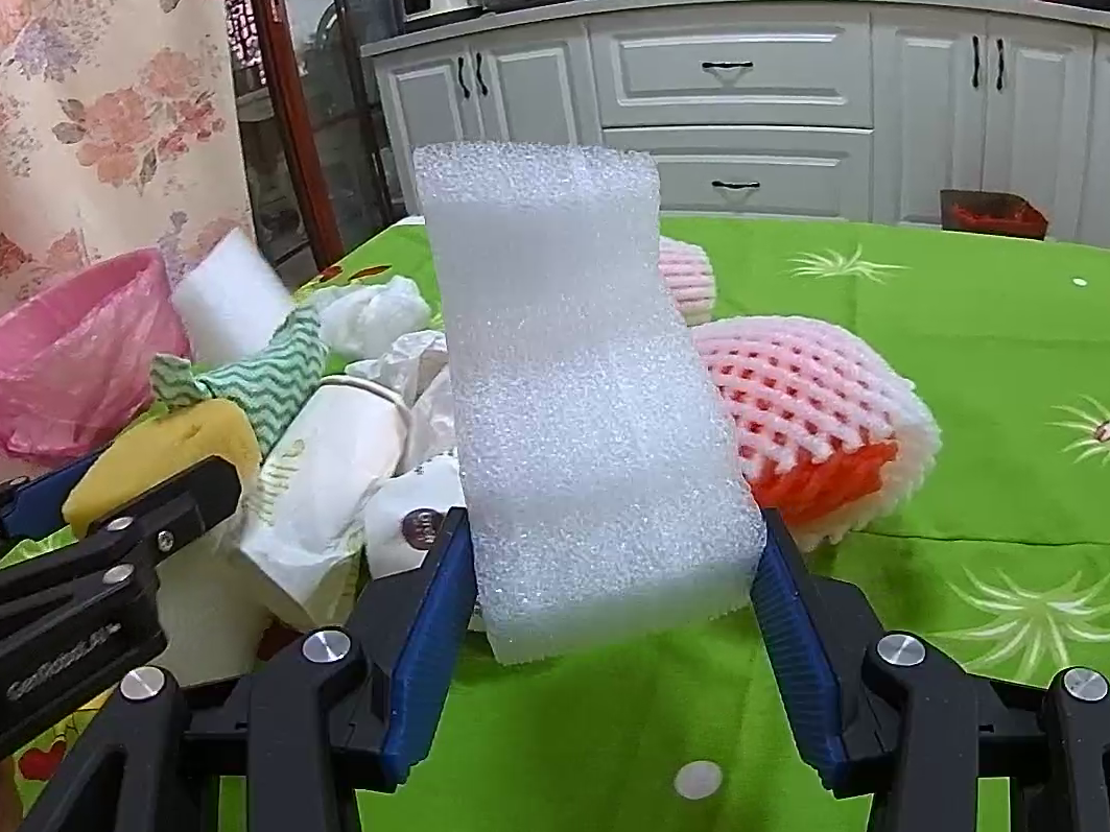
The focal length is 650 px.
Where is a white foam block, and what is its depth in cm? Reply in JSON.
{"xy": [616, 518], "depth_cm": 11.0}
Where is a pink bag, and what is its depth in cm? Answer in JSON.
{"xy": [88, 358], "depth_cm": 30.4}
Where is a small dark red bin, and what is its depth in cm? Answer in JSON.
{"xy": [964, 212], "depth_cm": 129.9}
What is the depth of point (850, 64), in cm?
137.4
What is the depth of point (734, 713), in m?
0.160
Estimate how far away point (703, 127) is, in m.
1.602
